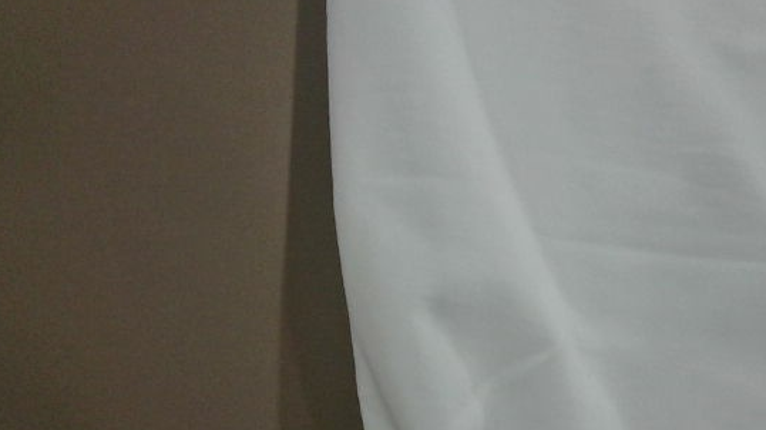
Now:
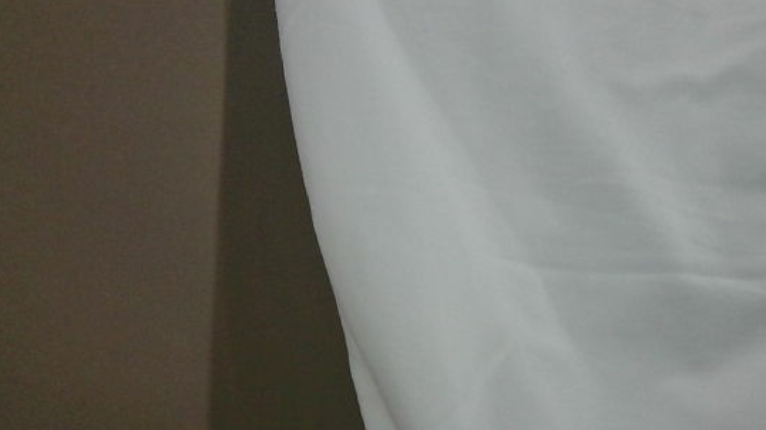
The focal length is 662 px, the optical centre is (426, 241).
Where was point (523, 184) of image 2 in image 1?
[619, 152]
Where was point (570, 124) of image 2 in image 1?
[672, 89]
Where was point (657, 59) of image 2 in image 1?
out of view
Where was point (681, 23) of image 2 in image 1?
out of view
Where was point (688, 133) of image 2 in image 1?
out of view
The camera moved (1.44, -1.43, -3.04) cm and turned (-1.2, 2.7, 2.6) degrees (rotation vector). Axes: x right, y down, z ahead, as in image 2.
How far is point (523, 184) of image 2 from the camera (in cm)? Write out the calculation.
In image 1: (619, 152)
Lens distortion: small
Corrected for the turn = (619, 152) rotated by (1.2, -2.7, -2.6) degrees = (582, 131)
Shift in x = 582 - 523 = 59 px
Pixels from centre = 582 - 426 = 156 px
Depth = (focal length × move right - pixels from centre × move ahead) / shift = (662 × 1.44 - 156 × (-3.04)) / 59 = (953.28 - (-474.24)) / 59 = 1427.52 / 59 = 24.2 cm
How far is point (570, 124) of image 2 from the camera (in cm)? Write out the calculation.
In image 1: (672, 89)
Lens distortion: small
Corrected for the turn = (672, 89) rotated by (1.2, -2.7, -2.6) degrees = (631, 67)
Shift in x = 631 - 570 = 61 px
Pixels from centre = 631 - 426 = 205 px
Depth = (focal length × move right - pixels from centre × move ahead) / shift = (662 × 1.44 - 205 × (-3.04)) / 61 = (953.28 - (-623.2)) / 61 = 1576.48 / 61 = 25.8 cm
